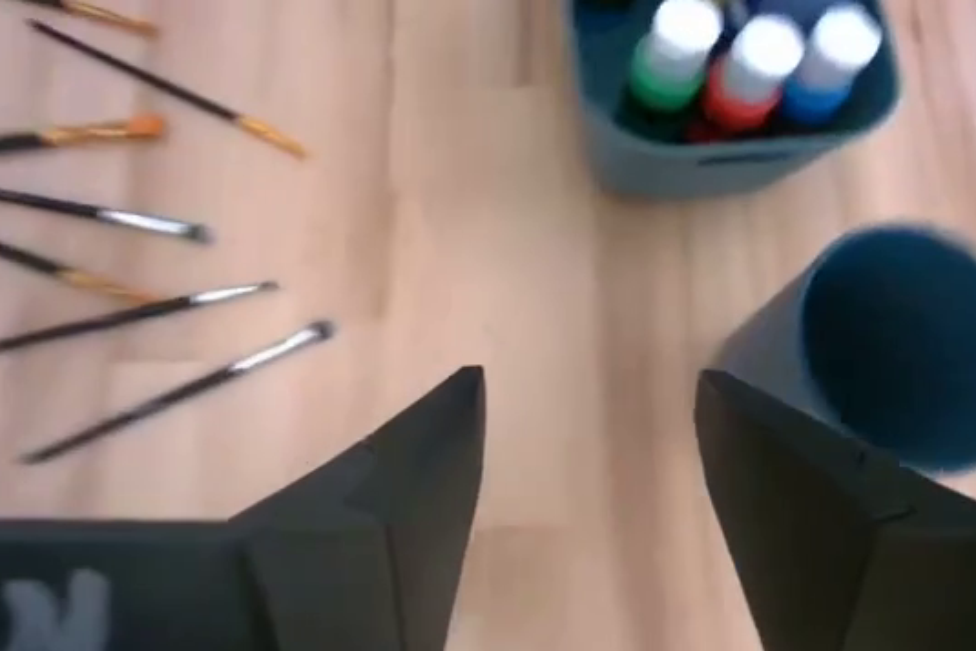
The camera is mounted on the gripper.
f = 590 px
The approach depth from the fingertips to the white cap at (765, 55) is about 16.4 centimetres.
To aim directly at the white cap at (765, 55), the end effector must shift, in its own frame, up.
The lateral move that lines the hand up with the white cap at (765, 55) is 7.8 centimetres to the right.
